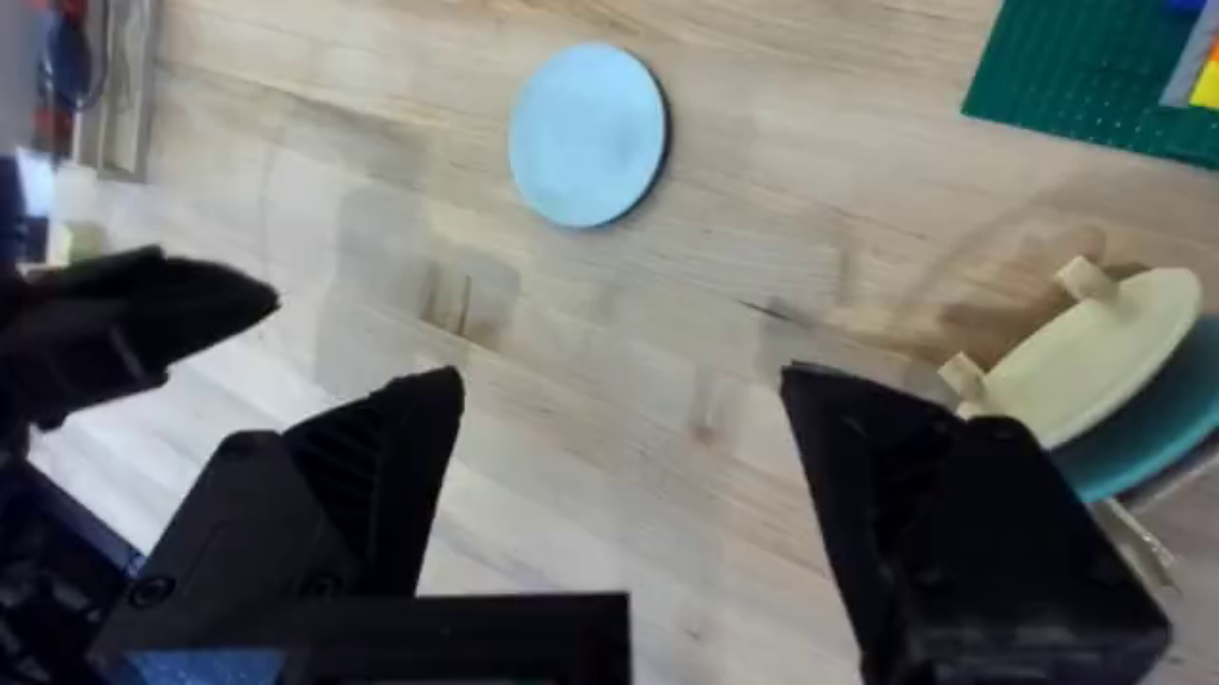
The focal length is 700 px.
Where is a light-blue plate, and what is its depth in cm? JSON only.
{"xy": [591, 126], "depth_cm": 44.4}
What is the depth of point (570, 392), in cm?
47.1
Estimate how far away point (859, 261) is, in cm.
37.8
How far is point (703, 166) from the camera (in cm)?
41.6
